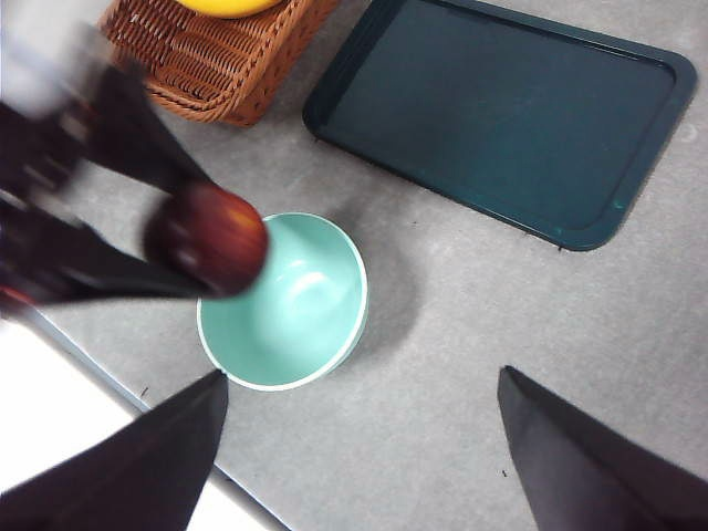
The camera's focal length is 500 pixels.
> Along the approach direction, how far must the gripper still advance to reach the basket @ (211,61)?
approximately 410 mm
> How far do I shift left or right to line up with the tray @ (503,116)?
right by 107 mm
> Does the TCP fall short of the tray @ (503,116) after 200 mm along its heading?
yep
> If I want the fingers aimed exactly at the basket @ (211,61), how do I shift them without going forward?
left by 143 mm / up by 79 mm
